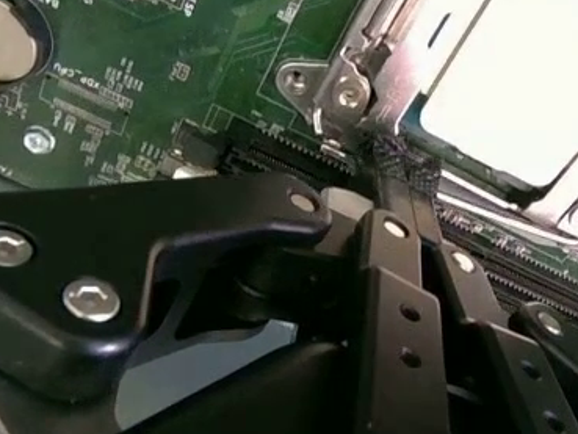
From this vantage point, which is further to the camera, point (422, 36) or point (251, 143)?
point (251, 143)

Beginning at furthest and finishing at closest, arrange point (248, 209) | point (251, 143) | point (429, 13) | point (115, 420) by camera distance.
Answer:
point (251, 143)
point (429, 13)
point (248, 209)
point (115, 420)

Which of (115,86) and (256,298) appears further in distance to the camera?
(115,86)

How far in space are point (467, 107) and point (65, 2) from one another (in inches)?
3.76

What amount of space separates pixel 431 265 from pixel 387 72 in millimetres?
47

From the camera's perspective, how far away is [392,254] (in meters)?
0.106

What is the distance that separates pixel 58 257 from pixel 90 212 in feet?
0.037

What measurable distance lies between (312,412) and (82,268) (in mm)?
33

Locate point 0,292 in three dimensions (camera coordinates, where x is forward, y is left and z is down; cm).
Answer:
(7.0, 3.1, 0.8)

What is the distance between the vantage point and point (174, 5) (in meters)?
0.145

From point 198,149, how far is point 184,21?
0.030 m

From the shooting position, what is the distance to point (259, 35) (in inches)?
5.74

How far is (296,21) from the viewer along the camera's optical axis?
143 mm

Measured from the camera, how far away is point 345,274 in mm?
108

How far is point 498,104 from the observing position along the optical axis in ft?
0.456

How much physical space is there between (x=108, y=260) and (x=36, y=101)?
9.7cm

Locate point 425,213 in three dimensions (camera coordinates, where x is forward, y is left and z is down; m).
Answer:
(0.130, -0.029, -0.001)

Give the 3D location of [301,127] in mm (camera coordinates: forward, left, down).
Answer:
(157, -3, -22)

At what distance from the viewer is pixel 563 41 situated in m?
0.129

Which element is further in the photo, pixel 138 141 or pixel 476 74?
pixel 138 141

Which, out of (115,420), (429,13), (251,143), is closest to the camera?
(115,420)

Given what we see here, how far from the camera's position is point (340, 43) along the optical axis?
14.1cm

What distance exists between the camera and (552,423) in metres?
0.080
